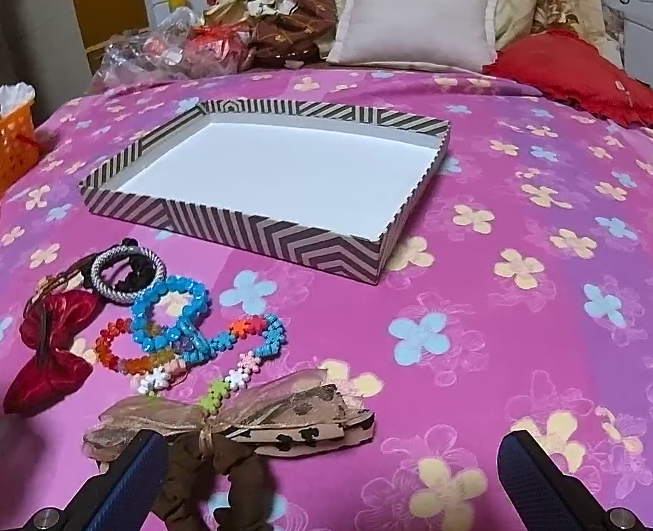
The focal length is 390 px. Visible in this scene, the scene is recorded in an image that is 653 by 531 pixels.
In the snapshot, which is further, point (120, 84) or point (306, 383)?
point (120, 84)

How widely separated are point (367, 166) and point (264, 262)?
6.26 inches

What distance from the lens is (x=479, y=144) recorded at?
425 mm

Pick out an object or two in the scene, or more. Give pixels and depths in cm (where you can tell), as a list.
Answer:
- pink flowered bedspread [608, 227]: 30.1 cm
- white pillow [412, 23]: 81.6 cm
- blue bead bracelet [172, 309]
- red cushion [577, 68]: 59.8 cm
- flower-bead string [234, 361]
- sheer bow [290, 420]: 15.2 cm

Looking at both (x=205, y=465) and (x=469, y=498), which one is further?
(x=205, y=465)

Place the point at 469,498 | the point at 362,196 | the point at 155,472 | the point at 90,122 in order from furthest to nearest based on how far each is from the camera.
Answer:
the point at 90,122 → the point at 362,196 → the point at 469,498 → the point at 155,472

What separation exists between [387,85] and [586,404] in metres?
0.497

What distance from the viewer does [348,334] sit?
22.8 cm

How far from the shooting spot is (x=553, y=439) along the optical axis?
0.164 meters

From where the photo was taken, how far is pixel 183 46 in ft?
2.973

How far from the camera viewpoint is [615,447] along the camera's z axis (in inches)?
6.04

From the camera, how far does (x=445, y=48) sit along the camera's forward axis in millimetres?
803

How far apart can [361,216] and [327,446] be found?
0.631 feet

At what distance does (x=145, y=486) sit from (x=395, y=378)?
0.148 meters

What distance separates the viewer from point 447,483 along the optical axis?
15.6 centimetres

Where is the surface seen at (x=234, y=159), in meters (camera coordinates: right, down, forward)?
(-0.100, -0.118, 0.414)

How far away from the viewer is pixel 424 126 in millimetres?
392

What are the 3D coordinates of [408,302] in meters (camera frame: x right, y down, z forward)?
(0.052, 0.023, 0.243)
